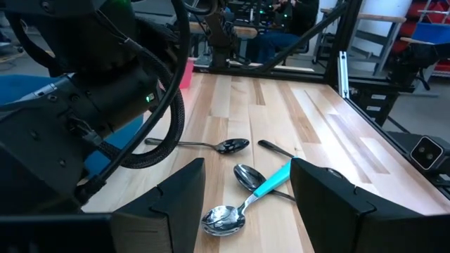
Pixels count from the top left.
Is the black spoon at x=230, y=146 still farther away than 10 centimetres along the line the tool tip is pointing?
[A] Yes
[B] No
[A] Yes
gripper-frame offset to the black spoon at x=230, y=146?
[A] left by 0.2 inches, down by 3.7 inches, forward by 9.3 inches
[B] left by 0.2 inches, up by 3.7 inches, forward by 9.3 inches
[A] left by 0.2 inches, down by 3.7 inches, forward by 9.3 inches
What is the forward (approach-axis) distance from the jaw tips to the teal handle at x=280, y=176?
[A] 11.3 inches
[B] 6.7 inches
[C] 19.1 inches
[B] 6.7 inches
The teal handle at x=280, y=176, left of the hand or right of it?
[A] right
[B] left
[A] right
